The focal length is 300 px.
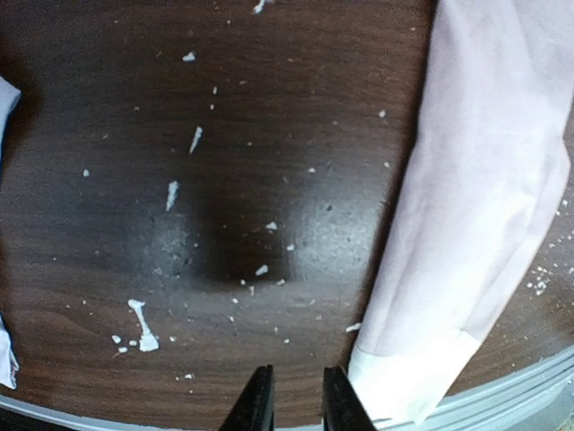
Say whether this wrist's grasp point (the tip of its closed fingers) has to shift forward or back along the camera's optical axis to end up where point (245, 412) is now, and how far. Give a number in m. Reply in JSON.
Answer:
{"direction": "back", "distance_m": 0.028}

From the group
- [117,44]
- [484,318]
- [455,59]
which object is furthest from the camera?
[484,318]

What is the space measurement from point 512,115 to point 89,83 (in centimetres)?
17.2

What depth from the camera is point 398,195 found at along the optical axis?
0.120 meters

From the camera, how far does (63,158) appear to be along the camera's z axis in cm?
9.1

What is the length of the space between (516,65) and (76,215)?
0.202m

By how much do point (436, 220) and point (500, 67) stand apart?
0.252 ft

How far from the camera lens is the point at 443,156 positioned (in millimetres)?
106

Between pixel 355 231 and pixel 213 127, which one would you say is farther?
pixel 355 231

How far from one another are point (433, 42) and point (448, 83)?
0.018 meters

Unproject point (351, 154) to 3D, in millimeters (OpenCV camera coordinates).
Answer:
(21, -26, 111)

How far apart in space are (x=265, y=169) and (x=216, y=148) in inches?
0.75

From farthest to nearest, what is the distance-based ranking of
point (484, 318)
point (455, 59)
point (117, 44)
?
point (484, 318) > point (455, 59) > point (117, 44)

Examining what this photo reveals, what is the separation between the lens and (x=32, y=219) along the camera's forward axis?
96mm

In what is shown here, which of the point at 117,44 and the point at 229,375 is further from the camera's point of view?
the point at 229,375

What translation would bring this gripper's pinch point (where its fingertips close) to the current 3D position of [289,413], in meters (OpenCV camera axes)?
(-0.005, 0.066, 0.071)

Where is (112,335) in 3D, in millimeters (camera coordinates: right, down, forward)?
(-90, 55, 123)

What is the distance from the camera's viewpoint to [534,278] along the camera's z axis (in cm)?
16.2

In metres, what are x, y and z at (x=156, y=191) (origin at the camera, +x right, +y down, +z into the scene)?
(-0.052, -0.012, 0.103)

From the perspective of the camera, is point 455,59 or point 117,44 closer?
point 117,44

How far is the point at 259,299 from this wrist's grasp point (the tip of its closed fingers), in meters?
0.043

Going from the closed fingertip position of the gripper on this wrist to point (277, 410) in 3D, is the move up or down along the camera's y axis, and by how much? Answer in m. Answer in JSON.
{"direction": "down", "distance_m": 0.062}

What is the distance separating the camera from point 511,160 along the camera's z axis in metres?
0.108

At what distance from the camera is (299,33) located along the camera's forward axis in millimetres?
91

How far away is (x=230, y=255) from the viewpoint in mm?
118

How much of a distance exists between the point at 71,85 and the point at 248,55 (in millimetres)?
68

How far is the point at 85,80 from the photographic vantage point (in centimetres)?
8.3
